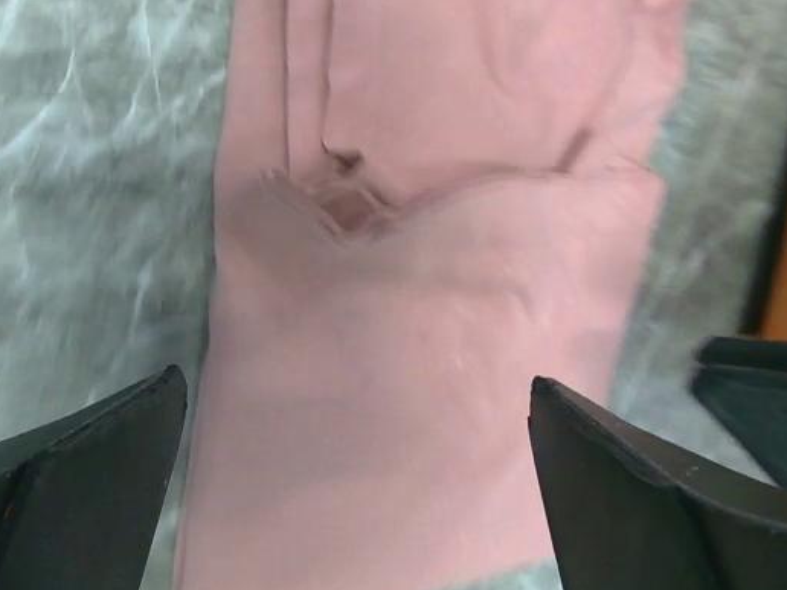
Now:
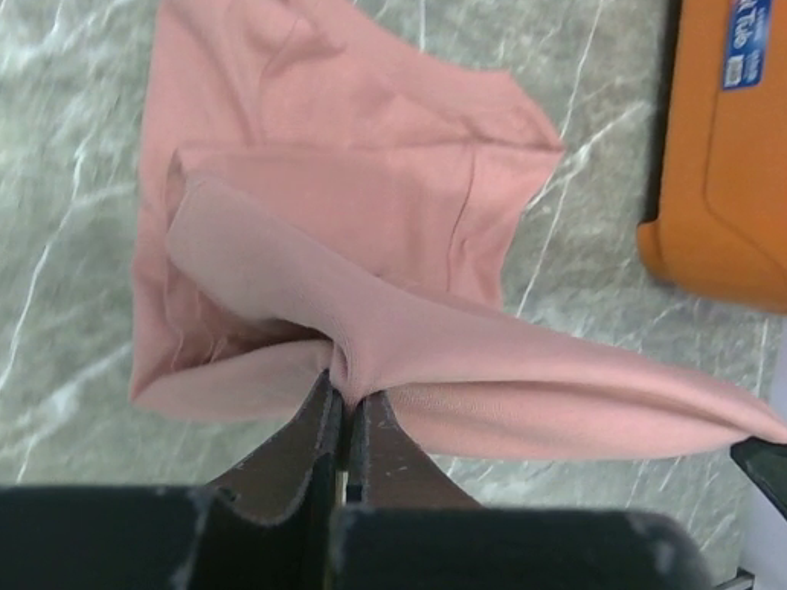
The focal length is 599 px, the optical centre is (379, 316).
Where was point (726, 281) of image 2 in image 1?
out of view
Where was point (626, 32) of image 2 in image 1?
[761, 127]
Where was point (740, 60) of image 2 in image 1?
out of view
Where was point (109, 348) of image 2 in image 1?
hidden
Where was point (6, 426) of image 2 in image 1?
out of view
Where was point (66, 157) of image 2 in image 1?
[126, 283]
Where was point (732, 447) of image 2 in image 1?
moved
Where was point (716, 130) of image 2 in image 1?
out of view
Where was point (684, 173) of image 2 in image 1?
out of view
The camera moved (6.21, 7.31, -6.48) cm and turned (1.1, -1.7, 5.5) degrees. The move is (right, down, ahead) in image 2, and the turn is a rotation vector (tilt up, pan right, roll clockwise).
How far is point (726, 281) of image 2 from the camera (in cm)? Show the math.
In image 1: out of view, so can't triangulate
Estimated depth ≈ 44.0 cm
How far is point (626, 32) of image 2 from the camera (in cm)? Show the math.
In image 1: (761, 127)
Lens distortion: small
Without the rotation = (761, 127) rotated by (-1.1, 1.7, -5.5) degrees = (764, 99)
Disparity in x = 764 − 626 = 138 px
Pixels from centre = 764 − 379 = 385 px
Depth = (focal length × move right − pixels from centre × move ahead) ÷ disparity = (599 × 6.21 − 385 × (-6.48)) ÷ 138 = (3719.79 − (-2494.8)) ÷ 138 = 6214.59 ÷ 138 = 45.0 cm
